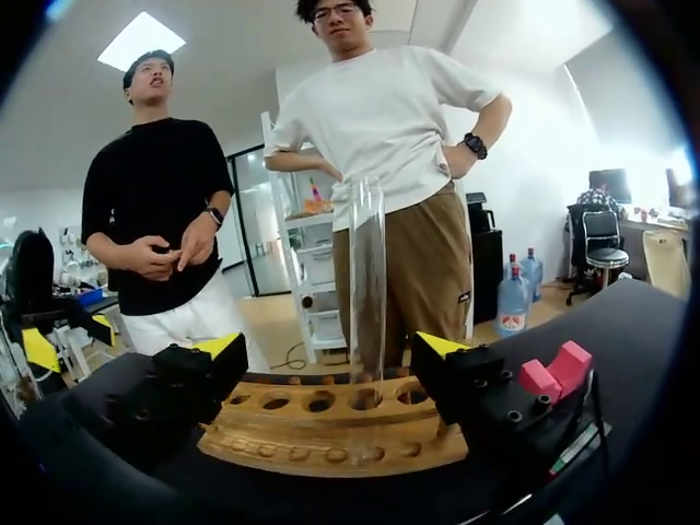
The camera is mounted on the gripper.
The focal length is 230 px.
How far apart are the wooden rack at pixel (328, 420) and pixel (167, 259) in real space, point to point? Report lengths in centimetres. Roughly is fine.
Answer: About 43 centimetres
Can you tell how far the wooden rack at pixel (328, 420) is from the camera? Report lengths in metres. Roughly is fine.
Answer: About 0.11 metres
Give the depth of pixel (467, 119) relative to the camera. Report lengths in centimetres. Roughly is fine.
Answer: About 146 centimetres
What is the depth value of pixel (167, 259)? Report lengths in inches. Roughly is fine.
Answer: About 15 inches
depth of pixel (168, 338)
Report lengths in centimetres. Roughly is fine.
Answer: About 47 centimetres
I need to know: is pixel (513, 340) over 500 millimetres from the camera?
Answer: No
